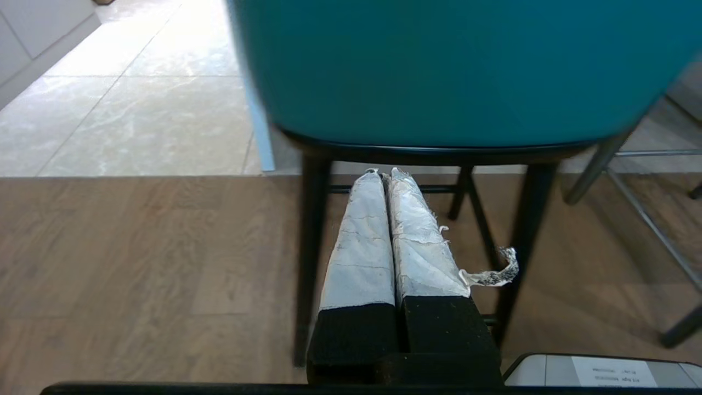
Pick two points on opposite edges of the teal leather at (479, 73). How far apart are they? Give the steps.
Physical size ~ 32.8 cm
Edges: (250, 73), (678, 73)
Size in pixels = 678 - 250 = 428 px
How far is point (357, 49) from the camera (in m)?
0.242
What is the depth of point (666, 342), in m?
0.759
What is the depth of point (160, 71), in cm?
149.0
